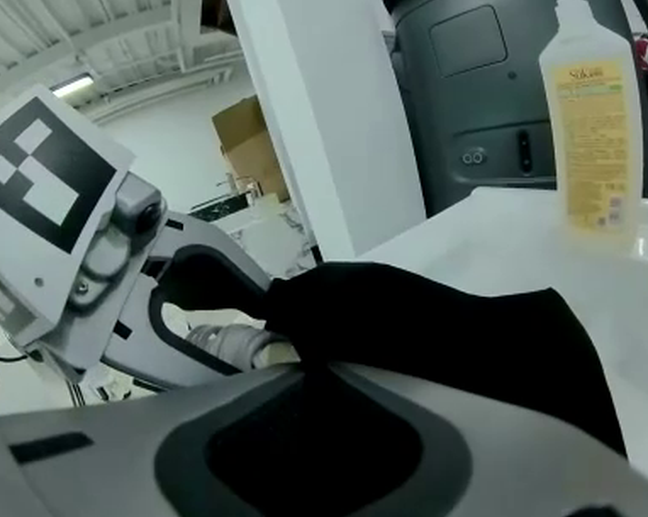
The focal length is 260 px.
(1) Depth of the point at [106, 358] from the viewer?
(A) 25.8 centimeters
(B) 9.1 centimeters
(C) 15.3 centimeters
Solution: B
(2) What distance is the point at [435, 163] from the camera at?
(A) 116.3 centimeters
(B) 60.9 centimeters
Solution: B
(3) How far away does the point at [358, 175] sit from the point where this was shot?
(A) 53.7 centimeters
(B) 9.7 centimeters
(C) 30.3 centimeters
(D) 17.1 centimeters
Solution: A
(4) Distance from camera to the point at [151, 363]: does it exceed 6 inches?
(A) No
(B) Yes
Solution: A
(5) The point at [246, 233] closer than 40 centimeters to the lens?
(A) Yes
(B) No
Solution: B
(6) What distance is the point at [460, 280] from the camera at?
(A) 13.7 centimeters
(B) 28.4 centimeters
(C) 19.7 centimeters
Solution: B
